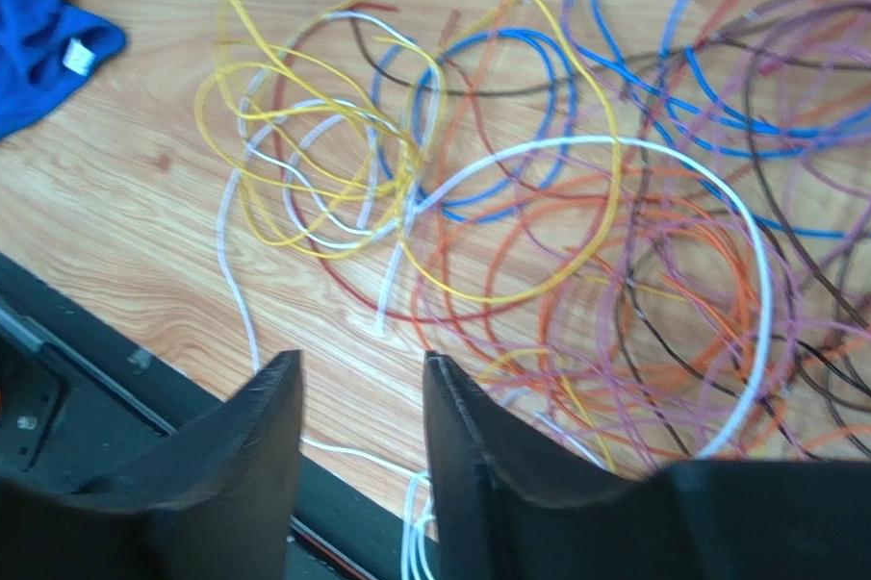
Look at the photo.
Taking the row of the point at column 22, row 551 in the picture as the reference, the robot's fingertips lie above it.
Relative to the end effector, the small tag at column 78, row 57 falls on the left.
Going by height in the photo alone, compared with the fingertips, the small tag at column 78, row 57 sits higher.
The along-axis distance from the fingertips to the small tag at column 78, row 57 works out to 36.1 cm.
